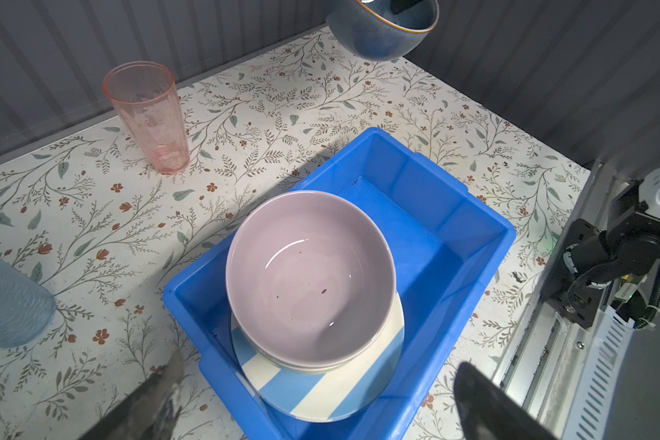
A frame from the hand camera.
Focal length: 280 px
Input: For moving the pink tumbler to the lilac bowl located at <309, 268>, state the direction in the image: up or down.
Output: down
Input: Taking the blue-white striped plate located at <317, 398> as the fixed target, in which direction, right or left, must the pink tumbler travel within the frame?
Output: right
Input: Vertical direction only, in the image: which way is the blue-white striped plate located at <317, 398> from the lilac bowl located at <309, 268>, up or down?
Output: down
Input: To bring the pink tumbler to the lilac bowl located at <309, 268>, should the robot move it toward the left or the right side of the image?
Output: right
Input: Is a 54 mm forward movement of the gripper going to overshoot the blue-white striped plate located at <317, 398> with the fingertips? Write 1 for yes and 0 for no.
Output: 0
